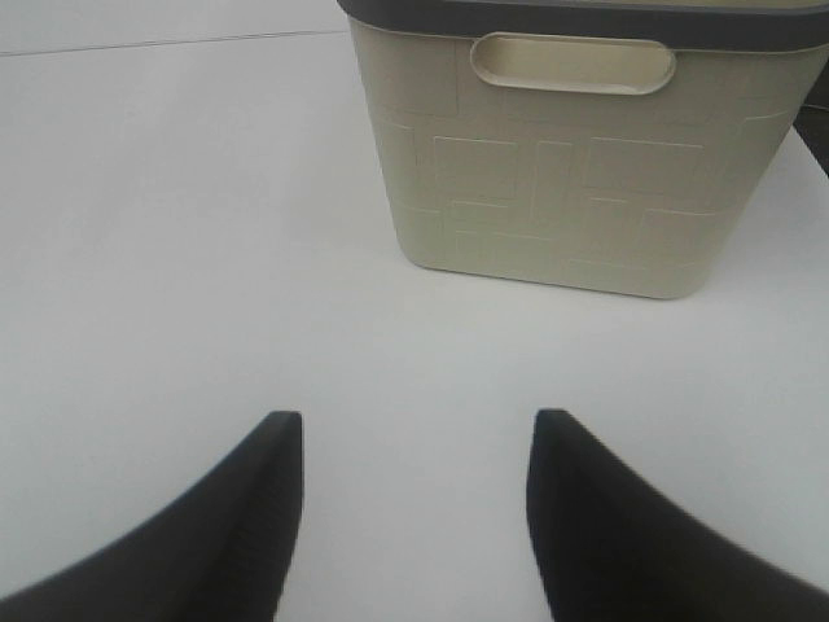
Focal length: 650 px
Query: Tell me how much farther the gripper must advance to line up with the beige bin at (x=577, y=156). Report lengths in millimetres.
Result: 252
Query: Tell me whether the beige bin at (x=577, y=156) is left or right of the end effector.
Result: right
